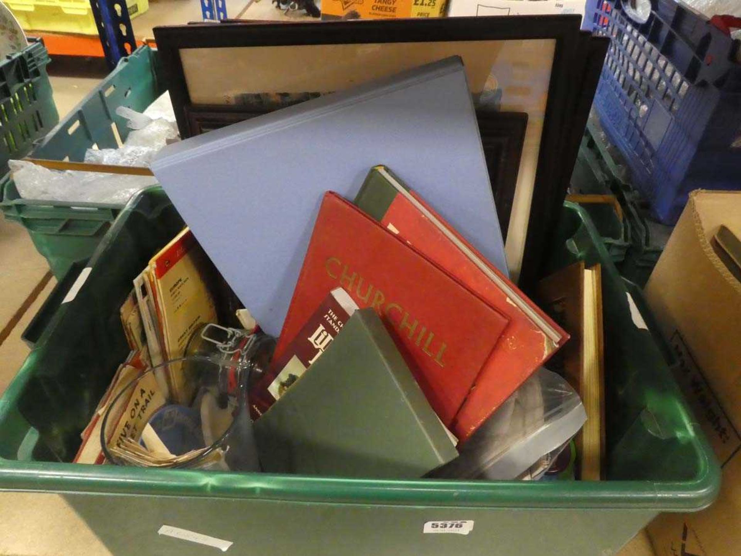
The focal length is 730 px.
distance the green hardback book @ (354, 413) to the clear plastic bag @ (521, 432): 151 mm
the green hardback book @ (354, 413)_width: 154 mm
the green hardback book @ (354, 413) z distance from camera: 648 mm
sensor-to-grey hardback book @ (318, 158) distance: 690 mm
